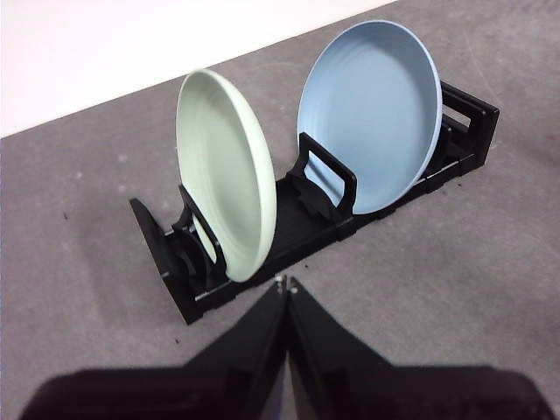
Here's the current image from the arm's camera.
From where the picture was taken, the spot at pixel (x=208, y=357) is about 0.082 m away.
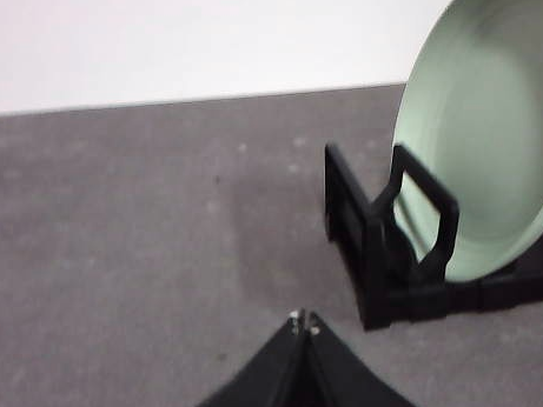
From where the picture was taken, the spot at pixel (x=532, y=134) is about 0.300 m away.
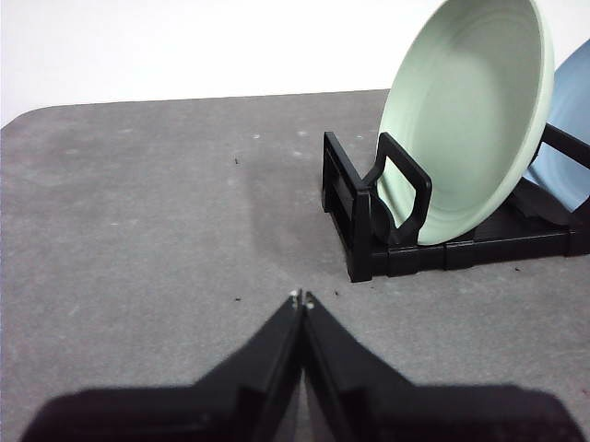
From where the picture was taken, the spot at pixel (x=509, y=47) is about 0.290 m away.
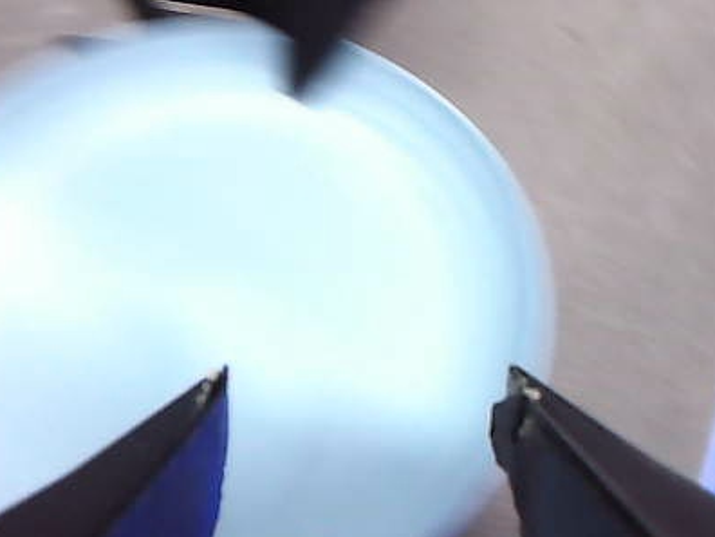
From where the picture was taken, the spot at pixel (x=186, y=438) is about 0.106 m away.
